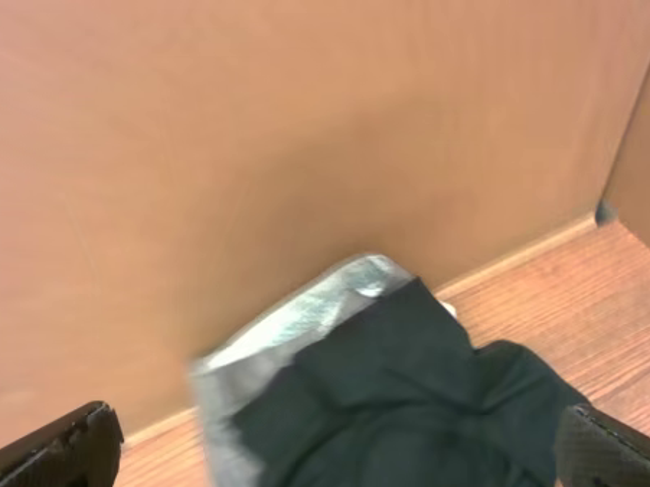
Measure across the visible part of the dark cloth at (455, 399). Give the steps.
Physical size ~ 27.7 cm
Opposite edges: (257, 399), (582, 399)
Apparent size = 582 - 257 = 325 px
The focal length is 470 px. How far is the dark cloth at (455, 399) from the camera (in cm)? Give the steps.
Depth = focal length * physical size / apparent size = 470 * 27.7 / 325 = 40.1 cm
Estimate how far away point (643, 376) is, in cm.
46.5
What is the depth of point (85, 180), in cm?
30.6
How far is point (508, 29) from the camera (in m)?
0.353
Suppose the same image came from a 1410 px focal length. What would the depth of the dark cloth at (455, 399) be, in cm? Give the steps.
Depth = focal length * physical size / apparent size = 1410 * 27.7 / 325 = 120.2 cm
